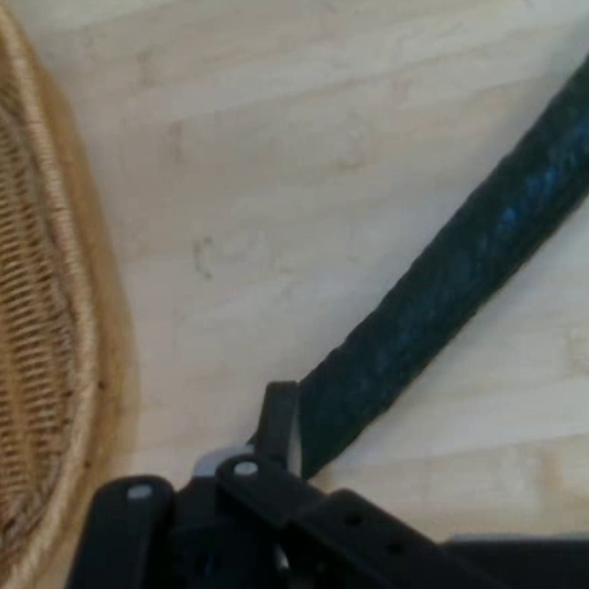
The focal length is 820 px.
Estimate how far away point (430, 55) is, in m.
0.426
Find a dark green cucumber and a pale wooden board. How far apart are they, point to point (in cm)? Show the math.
Dark green cucumber: at (582, 133), depth ≈ 35.6 cm
Pale wooden board: at (291, 99), depth ≈ 43.8 cm
Gap across the image ≈ 13.2 cm
Depth gap = 43.8 − 35.6 = 8.2 cm
Total distance = √(gap across the image² + depth gap²) = √(13.2² + 8.2²) = 15.5 cm
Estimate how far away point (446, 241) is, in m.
0.364
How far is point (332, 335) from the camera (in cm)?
40.2
